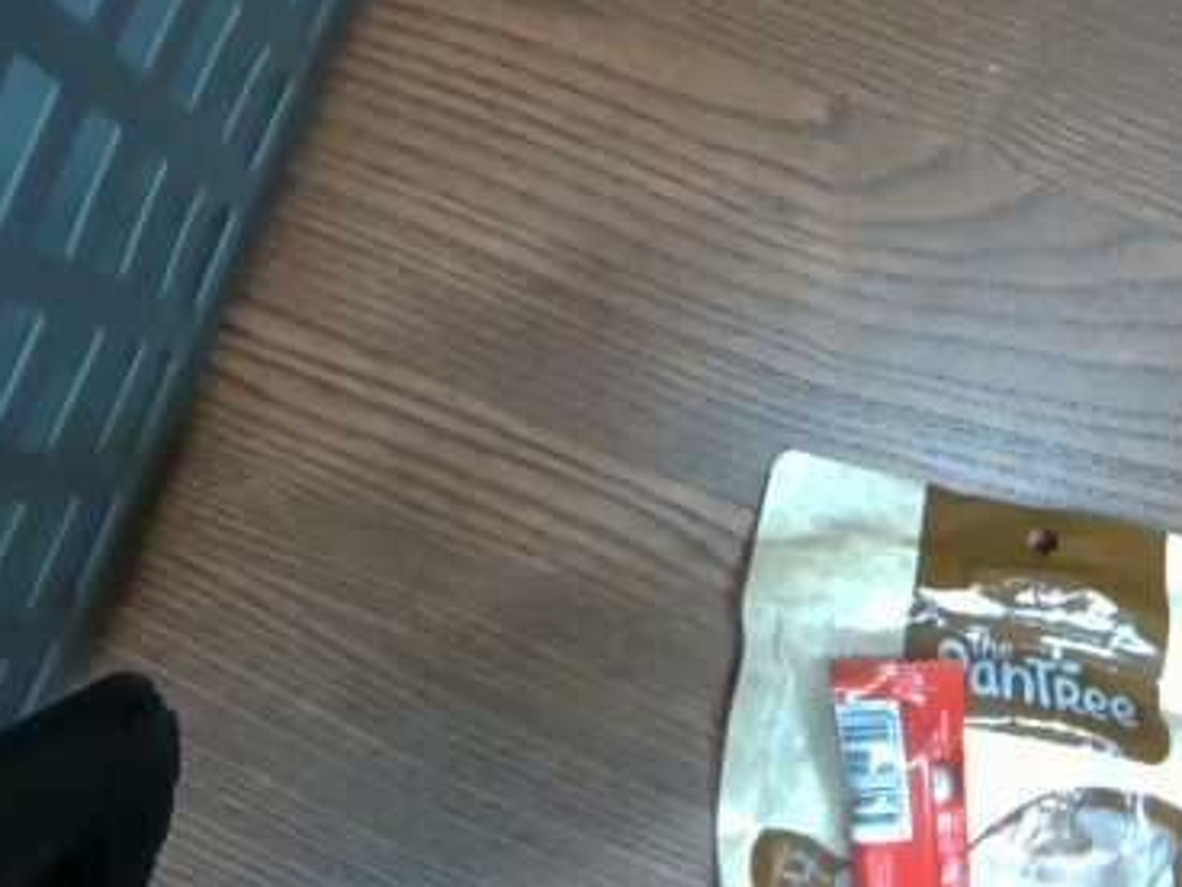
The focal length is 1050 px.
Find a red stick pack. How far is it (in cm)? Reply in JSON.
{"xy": [894, 695], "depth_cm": 26.0}
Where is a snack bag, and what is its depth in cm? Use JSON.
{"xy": [1125, 634], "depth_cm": 27.7}
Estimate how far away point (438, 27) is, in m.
0.309
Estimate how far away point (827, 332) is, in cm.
30.2
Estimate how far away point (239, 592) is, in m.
0.288
